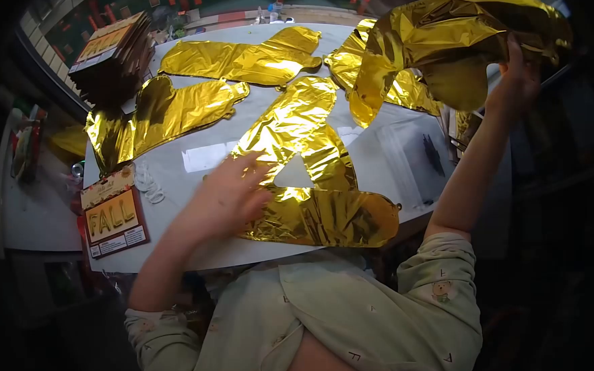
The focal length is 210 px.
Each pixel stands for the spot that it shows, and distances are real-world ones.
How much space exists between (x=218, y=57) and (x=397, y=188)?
524 mm

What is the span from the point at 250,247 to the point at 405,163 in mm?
376

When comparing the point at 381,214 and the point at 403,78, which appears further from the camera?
the point at 403,78

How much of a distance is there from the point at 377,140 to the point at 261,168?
0.268 m

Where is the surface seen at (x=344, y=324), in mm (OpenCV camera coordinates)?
(57, 169, 205)

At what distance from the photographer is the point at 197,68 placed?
395mm

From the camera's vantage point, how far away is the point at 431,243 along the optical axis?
287 mm

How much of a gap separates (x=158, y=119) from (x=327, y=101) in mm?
379

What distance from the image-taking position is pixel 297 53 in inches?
17.05

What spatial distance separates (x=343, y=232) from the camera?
0.380m

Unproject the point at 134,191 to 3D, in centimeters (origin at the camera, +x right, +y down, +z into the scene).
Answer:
(-32.2, 1.7, 31.9)

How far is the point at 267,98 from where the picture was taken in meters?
0.408

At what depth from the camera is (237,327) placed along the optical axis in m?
0.232

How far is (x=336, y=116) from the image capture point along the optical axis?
1.387 feet

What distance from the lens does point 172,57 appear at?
0.386m

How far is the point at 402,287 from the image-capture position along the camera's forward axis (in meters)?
0.315

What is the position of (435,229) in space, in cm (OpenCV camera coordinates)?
(25.5, 8.5, 31.6)

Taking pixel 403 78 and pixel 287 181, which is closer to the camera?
pixel 287 181

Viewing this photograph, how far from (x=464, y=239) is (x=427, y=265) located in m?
0.078

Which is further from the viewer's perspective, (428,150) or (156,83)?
(428,150)

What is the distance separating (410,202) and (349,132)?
0.208m
